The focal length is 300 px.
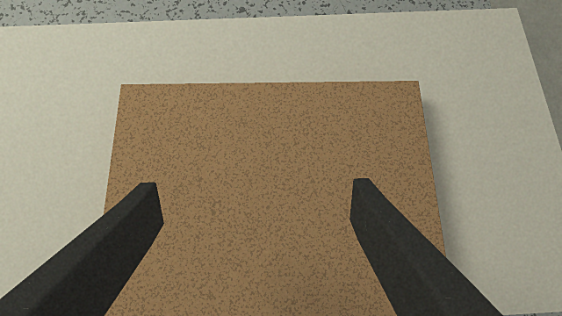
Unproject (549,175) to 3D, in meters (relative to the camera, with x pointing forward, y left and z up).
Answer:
(0.268, -0.237, -0.016)

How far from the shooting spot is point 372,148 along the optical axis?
0.805 feet

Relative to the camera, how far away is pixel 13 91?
0.935ft

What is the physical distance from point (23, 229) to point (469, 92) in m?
0.413

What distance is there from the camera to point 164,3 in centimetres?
31.4

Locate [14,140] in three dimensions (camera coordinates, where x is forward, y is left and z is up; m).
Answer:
(0.272, 0.239, 0.016)

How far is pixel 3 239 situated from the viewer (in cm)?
24.9

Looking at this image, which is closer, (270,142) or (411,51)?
(270,142)

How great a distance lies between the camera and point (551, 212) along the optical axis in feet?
0.851

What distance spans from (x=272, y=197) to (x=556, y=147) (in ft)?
0.860

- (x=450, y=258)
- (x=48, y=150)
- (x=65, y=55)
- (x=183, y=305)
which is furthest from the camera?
(x=65, y=55)

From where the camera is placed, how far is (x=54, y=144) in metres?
0.272

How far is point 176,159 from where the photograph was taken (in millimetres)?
242

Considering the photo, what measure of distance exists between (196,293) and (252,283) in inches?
1.59

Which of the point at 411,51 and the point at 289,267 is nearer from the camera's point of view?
the point at 289,267

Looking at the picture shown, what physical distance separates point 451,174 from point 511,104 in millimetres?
95

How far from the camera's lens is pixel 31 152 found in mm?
269

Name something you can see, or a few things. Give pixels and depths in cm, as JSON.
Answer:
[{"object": "box", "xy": [267, 193], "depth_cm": 23.5}]
